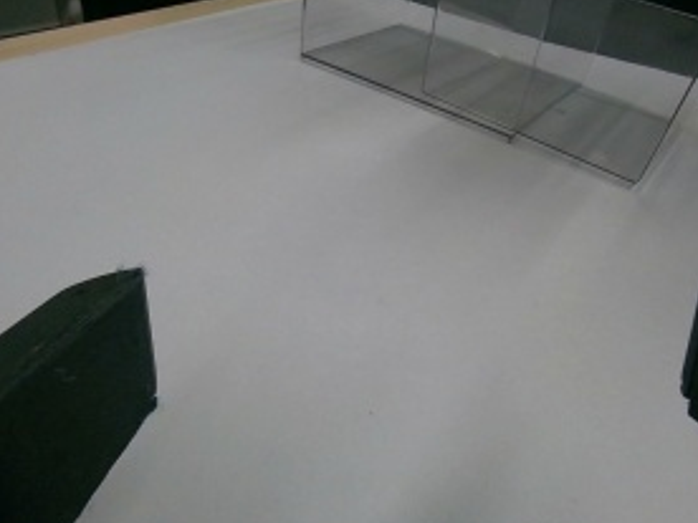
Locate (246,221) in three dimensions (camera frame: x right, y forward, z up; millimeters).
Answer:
(-49, 269, 20)

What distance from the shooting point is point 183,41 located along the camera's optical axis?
1.436ft

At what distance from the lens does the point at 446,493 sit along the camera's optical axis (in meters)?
0.172

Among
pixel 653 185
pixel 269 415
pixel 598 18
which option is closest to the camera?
pixel 269 415

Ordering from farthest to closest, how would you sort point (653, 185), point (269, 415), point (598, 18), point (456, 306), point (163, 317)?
point (653, 185)
point (598, 18)
point (456, 306)
point (163, 317)
point (269, 415)

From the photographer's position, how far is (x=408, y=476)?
0.175 meters

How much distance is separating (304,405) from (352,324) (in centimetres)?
4.3

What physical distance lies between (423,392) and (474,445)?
2.6 centimetres

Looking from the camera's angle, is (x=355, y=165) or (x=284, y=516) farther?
(x=355, y=165)

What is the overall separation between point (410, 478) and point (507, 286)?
4.29 inches

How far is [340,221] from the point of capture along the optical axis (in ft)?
0.905

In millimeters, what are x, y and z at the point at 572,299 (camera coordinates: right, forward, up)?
(103, 248, -17)

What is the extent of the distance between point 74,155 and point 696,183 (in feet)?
1.234

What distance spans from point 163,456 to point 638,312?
0.207m

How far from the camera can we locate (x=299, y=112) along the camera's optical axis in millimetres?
364

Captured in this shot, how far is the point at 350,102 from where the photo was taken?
0.383m

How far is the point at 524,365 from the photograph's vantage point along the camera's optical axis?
0.215 metres

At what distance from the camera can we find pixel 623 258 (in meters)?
0.275

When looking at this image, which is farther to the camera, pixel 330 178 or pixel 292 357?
pixel 330 178

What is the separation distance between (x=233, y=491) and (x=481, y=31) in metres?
0.298

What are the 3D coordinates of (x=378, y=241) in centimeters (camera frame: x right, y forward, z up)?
(1.4, 26.7, 1.0)

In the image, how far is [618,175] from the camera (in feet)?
1.080

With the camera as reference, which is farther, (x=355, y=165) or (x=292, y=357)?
(x=355, y=165)
